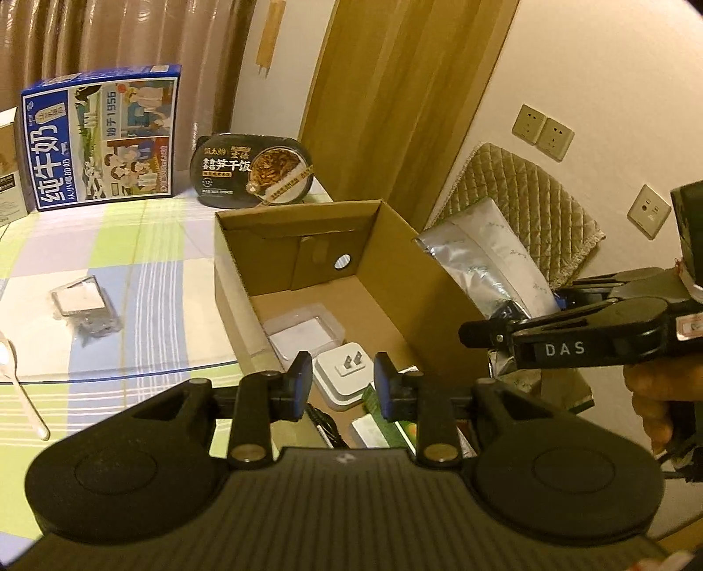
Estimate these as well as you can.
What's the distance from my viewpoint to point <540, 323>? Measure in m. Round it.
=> 0.15 metres
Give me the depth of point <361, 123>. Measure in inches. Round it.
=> 27 inches
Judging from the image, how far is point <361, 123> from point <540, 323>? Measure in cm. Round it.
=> 67 centimetres
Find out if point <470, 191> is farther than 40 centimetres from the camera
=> yes
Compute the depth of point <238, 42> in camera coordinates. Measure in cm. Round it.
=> 103 centimetres
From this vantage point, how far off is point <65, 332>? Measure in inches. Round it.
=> 11 inches
